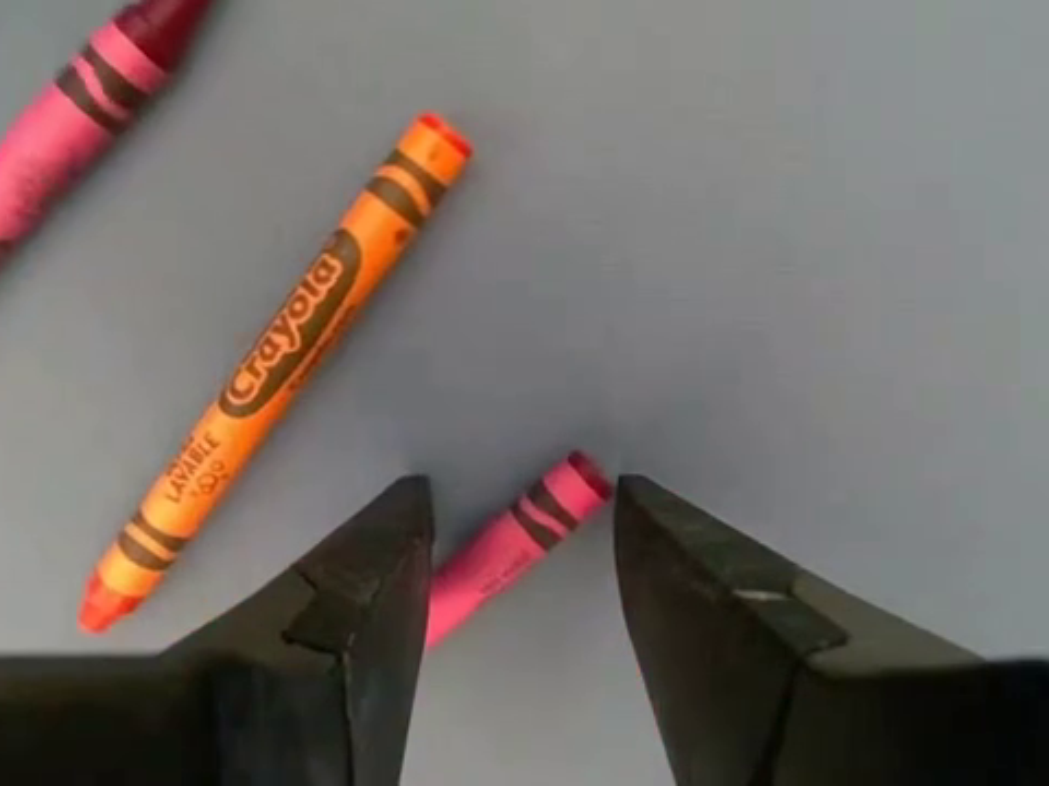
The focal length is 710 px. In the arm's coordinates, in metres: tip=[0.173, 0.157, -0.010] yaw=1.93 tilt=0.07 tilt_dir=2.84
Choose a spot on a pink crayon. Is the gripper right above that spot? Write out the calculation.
Pink crayon: pixel (564, 498)
Spot straight below the gripper: (526, 512)
Gap right in the picture ≈ 0.004 m
Gap up in the picture ≈ 0.006 m
Picture right, in the arm's axes = (cos(yaw), sin(yaw)) = (cos(1.93), sin(1.93)) = (-0.352, 0.936)
Picture up, in the arm's axes = (-sin(yaw), cos(yaw)) = (-0.936, -0.352)
Move = gap right × picture right + gap up × picture up = 0.004 × (-0.352, 0.936) + 0.006 × (-0.936, -0.352) = (-0.007, 0.002) m
New position = tip + move = (0.173, 0.157) + (-0.007, 0.002) = (0.166, 0.159) m
Distance to move = √((-0.007)² + 0.002²) = 0.007 m
Lined up (within 0.02 m)? 0.007 < 0.02, so yes
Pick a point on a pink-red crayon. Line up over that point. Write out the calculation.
Pink-red crayon: pixel (64, 129)
Spot straight below the gripper: (526, 512)
Gap right in the picture ≈ -0.057 m
Gap up in the picture ≈ 0.055 m
Picture right, in the arm's axes = (cos(yaw), sin(yaw)) = (cos(1.93), sin(1.93)) = (-0.352, 0.936)
Picture up, in the arm's axes = (-sin(yaw), cos(yaw)) = (-0.936, -0.352)
Move = gap right × picture right + gap up × picture up = -0.057 × (-0.352, 0.936) + 0.055 × (-0.936, -0.352) = (-0.031, -0.073) m
New position = tip + move = (0.173, 0.157) + (-0.031, -0.073) = (0.142, 0.084) m
Distance to move = √((-0.031)² + (-0.073)²) = 0.079 m
Already lined up (within 0.02 m)? 0.079 ≥ 0.02, so no
